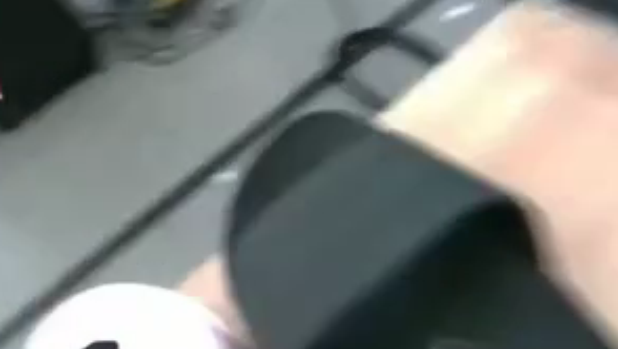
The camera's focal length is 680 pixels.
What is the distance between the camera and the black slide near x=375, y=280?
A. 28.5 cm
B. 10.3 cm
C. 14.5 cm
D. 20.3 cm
D

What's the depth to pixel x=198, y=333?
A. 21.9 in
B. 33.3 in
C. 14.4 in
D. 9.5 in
D

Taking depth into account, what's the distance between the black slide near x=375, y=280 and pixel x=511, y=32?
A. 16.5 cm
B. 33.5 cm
A

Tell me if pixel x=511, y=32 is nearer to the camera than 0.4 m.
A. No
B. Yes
B

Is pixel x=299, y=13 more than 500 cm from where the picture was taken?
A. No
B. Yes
A

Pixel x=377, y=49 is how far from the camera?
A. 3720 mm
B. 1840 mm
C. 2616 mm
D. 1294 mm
B

